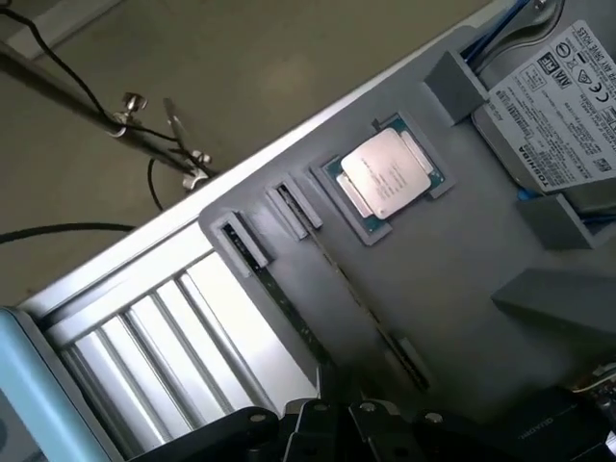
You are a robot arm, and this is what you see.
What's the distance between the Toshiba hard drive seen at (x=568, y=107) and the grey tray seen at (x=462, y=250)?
95 mm
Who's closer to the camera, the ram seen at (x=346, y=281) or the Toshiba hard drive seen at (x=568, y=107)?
the Toshiba hard drive
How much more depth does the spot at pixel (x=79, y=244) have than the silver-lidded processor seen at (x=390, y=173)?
865 mm
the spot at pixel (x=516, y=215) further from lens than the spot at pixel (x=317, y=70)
no
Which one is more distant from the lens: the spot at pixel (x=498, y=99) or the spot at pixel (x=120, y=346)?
the spot at pixel (x=120, y=346)
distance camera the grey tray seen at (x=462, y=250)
227 mm
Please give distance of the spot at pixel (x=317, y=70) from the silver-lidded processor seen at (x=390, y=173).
1008 mm
